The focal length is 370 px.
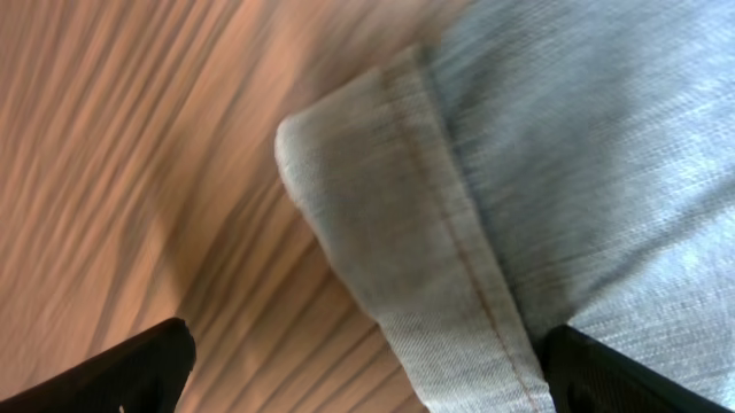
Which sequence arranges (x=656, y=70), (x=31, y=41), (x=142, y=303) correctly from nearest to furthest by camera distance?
(x=656, y=70), (x=31, y=41), (x=142, y=303)

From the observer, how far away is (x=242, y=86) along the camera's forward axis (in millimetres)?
88

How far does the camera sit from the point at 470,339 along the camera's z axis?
0.095 meters

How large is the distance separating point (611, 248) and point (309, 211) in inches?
2.81

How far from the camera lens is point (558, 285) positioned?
8.9 centimetres

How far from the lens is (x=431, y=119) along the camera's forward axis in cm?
8.1

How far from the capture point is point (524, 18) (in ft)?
0.238

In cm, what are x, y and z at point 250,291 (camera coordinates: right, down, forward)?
(-3.4, 2.4, 10.8)

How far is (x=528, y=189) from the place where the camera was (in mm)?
82

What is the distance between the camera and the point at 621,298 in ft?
0.289

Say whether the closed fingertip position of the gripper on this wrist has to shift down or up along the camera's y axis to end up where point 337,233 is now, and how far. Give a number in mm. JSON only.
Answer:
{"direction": "up", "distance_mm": 27}

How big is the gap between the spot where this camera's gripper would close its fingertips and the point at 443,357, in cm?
2.2

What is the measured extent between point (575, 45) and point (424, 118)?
3.2 centimetres

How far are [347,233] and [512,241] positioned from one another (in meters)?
0.040

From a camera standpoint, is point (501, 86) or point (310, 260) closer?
point (501, 86)

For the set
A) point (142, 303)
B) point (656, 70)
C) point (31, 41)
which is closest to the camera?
point (656, 70)

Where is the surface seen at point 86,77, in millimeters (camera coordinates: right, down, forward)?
(-72, -33, 94)

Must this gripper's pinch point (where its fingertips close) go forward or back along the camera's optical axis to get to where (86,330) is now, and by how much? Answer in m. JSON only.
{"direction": "forward", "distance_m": 0.030}

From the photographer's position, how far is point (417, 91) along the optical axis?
3.12 inches

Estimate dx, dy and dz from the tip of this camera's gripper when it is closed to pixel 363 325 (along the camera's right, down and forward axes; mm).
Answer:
(-1, -1, 9)

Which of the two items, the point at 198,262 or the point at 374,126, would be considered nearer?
the point at 374,126

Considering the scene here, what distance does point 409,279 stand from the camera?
3.70 inches

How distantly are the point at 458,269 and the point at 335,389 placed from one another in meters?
0.058

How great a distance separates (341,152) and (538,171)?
44 millimetres

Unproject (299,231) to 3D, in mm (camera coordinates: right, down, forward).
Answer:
(-18, 6, 98)

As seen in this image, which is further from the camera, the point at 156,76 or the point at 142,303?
the point at 142,303

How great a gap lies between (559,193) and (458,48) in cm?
3.8
